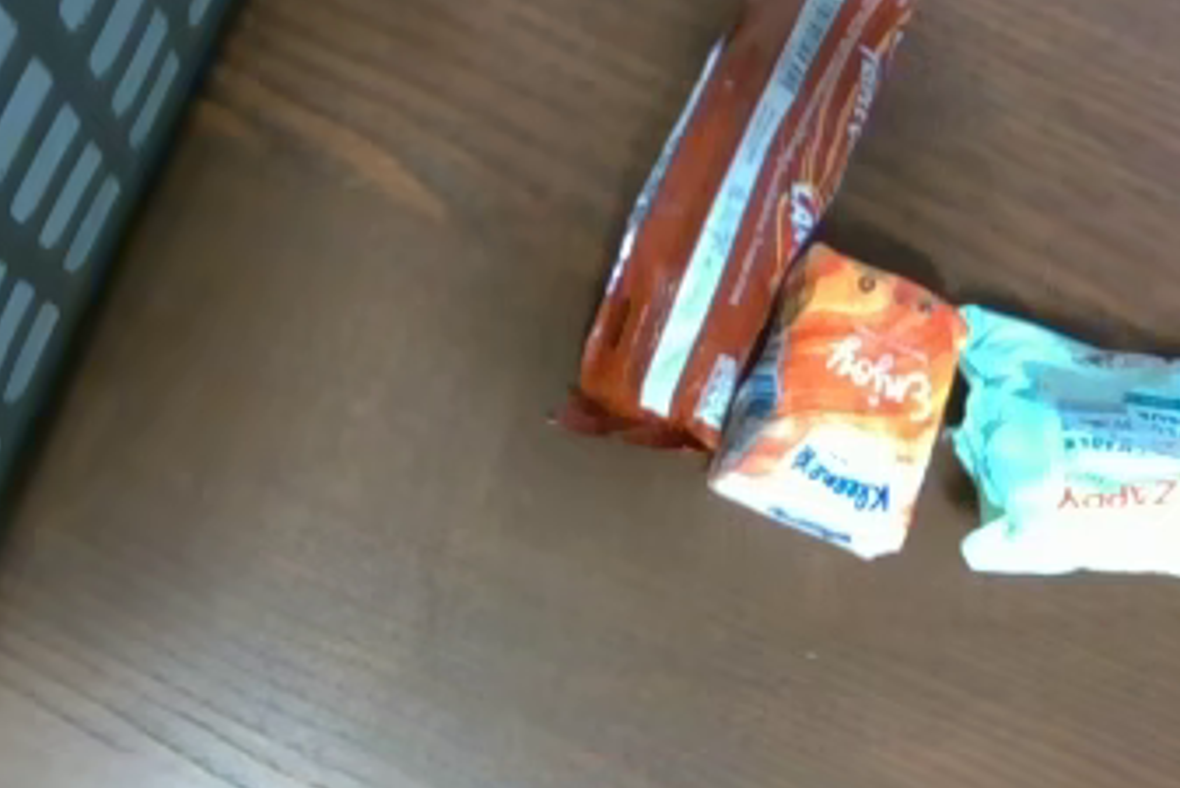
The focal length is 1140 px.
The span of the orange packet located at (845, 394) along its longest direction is 7 centimetres.
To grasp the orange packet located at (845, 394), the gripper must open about 5 centimetres.
